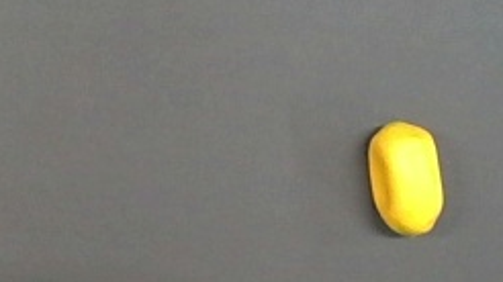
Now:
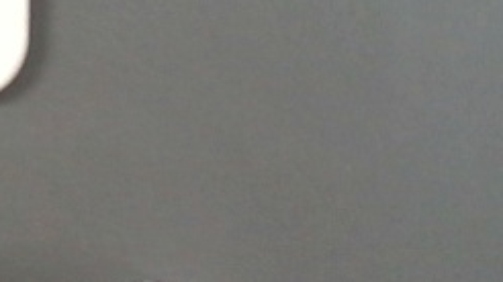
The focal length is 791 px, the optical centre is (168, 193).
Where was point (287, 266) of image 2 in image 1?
[19, 251]
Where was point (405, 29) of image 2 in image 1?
[80, 88]
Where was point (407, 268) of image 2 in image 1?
[101, 249]
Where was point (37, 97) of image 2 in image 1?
out of view
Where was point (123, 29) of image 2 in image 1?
out of view
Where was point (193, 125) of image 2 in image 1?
out of view
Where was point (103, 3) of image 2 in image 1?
out of view
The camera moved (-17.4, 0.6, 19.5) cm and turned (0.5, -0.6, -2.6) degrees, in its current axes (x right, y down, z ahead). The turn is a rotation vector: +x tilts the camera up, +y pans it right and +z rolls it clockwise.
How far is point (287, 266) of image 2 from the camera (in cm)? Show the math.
Match in image 1: (19, 251)
Lens distortion: small
Without the rotation = (19, 251) rotated by (-0.5, 0.6, 2.6) degrees = (25, 251)
Shift in x = 25 - 287 = -262 px
Pixels from centre = 25 - 168 = -143 px
Depth = (focal length * move right - pixels from centre * move ahead) / shift = (791 * (-17.4) - (-143) * 19.5) / (-262) = (-13763.4 - (-2788.5)) / (-262) = -10974.9 / (-262) = 41.9 cm
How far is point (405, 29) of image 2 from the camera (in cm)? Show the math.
Match in image 1: (80, 88)
Lens distortion: small
Without the rotation = (80, 88) rotated by (-0.5, 0.6, 2.6) degrees = (93, 91)
Shift in x = 93 - 405 = -312 px
Pixels from centre = 93 - 168 = -75 px
Depth = (focal length * move right - pixels from centre * move ahead) / shift = (791 * (-17.4) - (-75) * 19.5) / (-312) = (-13763.4 - (-1462.5)) / (-312) = -12300.9 / (-312) = 39.4 cm
